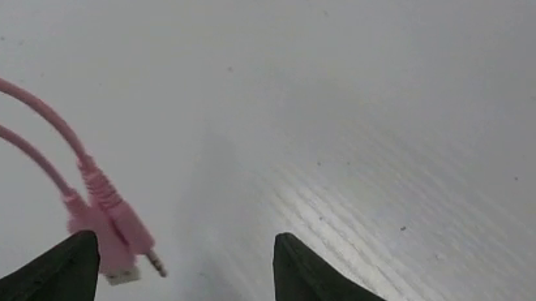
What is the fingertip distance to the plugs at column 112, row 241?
About 4 centimeters.
